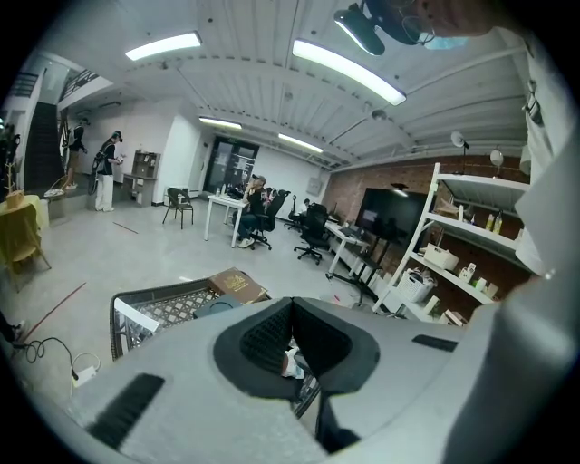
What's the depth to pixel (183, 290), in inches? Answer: Depth: 18.3 in.
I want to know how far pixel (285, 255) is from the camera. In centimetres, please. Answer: Estimated at 264.5 cm.
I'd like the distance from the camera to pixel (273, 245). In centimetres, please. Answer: Around 294.0 cm.
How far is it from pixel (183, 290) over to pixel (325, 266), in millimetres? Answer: They're about 2549 mm apart.
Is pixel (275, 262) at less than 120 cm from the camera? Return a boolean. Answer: False
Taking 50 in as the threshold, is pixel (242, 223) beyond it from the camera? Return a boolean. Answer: True
